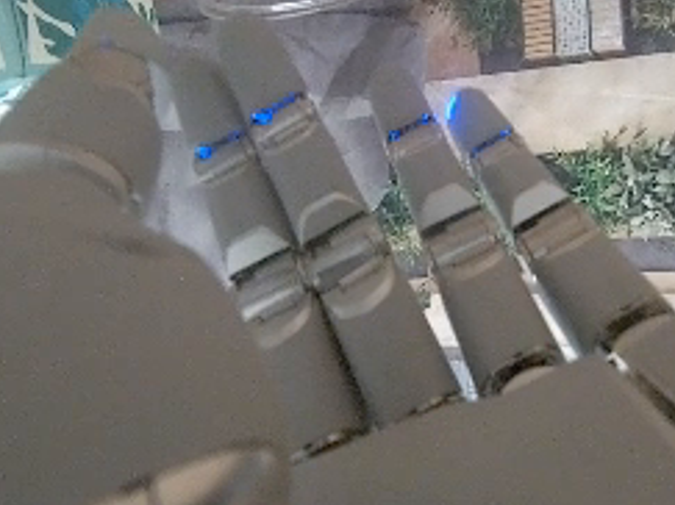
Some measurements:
Operator: what is distance of the spot at 570,65 to the camera
(in inches) A rough figure will do. Spell it out.
Robot: Twenty-two inches.
Operator: What is the true 3D distance from the spot at 554,1 to the spot at 606,151? (in inches) A rough figure will do. Spell it out.
Robot: Five inches.
Operator: Compute the depth of the spot at 1,56 in camera coordinates. (in inches) A rough figure will do. Spell it out.
Robot: Thirteen inches.
